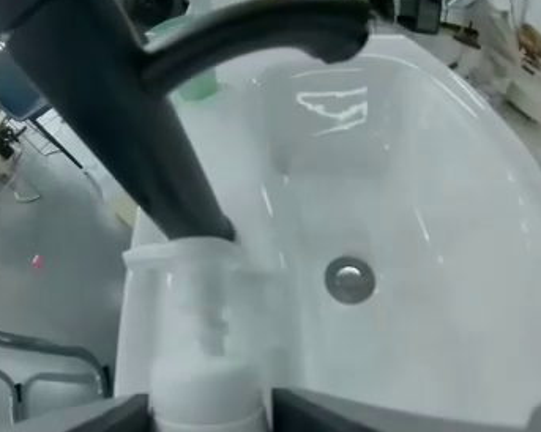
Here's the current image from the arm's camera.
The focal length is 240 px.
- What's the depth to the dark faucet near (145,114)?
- Approximately 8 centimetres.
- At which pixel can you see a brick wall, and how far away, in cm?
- Brick wall not found.
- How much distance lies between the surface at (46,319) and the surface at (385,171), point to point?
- Approximately 110 centimetres.
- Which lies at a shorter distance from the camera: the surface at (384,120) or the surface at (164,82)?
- The surface at (164,82).
